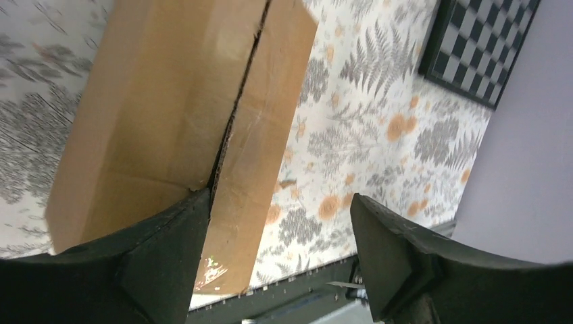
* **fingertip-to-box at (199, 64) distance:** 0.078 m.
